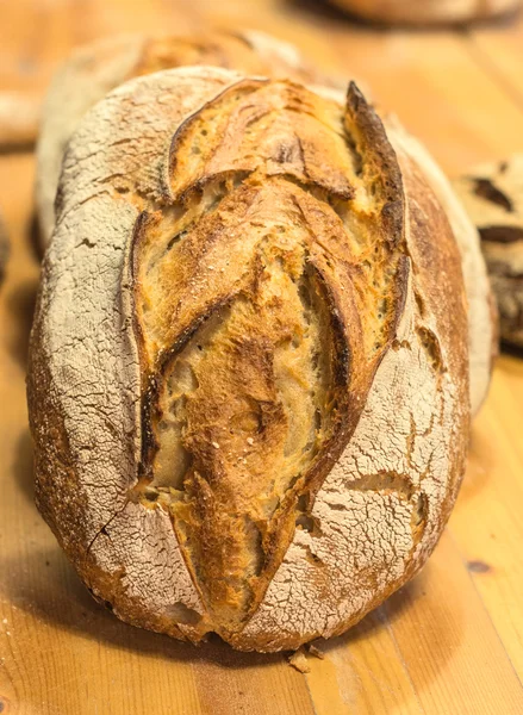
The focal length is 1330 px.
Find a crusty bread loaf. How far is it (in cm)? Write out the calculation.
Position in the image: (247, 358)
Endpoints: (228, 72), (261, 648)
Span in pixels = sqrt((261 - 228)^2 + (648 - 72)^2) = 577 px
Actual span ≈ 24.0 cm
Depth = focal length * actual span / span in pixels = 1330 * 24.0 / 577 = 55.3 cm
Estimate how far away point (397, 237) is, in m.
0.571
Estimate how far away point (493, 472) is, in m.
0.707
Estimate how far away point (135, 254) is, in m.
0.559
